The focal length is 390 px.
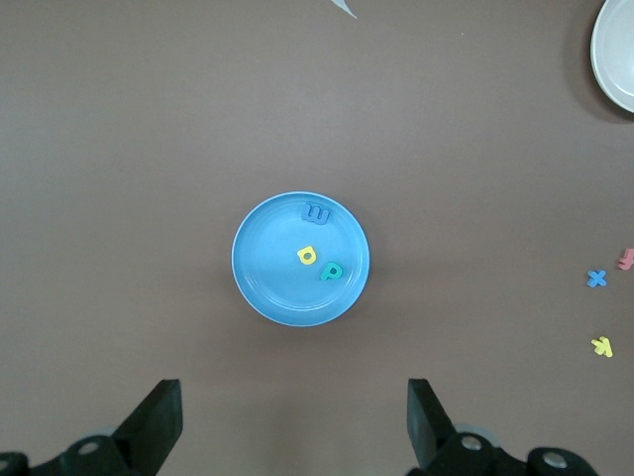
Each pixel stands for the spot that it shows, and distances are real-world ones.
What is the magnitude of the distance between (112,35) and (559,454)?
2.131 ft

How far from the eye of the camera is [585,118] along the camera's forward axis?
0.54 metres

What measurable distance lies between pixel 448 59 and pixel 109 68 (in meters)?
0.47

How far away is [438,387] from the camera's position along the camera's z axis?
0.61 metres

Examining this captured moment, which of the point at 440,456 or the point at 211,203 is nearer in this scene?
the point at 440,456

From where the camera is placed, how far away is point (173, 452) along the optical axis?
2.072 feet

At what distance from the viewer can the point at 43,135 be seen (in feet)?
1.80

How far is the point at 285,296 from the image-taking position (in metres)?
0.58

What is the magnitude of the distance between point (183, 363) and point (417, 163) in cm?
47.2

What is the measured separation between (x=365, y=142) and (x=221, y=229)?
245 millimetres

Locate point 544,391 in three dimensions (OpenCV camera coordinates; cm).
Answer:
(36.0, 23.8, 61.0)

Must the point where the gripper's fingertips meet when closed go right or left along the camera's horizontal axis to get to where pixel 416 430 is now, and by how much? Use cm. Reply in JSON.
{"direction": "right", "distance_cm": 4.5}

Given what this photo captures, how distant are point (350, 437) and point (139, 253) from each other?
17.51 inches

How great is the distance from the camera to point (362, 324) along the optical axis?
59.3 cm

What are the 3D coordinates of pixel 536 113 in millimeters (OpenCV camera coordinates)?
(307, -183, 541)

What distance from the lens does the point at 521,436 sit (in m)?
0.62

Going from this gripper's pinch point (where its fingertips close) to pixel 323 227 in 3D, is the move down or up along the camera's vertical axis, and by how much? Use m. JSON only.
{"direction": "up", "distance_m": 0.084}

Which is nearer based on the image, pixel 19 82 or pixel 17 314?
pixel 19 82

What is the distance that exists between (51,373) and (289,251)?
1.427 feet

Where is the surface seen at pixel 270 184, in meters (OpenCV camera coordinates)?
(-0.071, -0.083, 0.559)

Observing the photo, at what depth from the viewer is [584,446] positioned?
0.63 meters

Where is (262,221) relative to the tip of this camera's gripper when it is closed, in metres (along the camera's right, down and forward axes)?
(-0.074, -0.092, 0.393)

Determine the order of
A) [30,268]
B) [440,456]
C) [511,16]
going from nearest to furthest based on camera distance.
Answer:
[440,456] → [511,16] → [30,268]

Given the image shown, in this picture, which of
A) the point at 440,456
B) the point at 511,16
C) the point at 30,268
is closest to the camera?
the point at 440,456

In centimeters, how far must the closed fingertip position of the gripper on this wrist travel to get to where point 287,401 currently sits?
49.2

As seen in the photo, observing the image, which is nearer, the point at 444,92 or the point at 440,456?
the point at 440,456

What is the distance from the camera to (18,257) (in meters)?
0.58
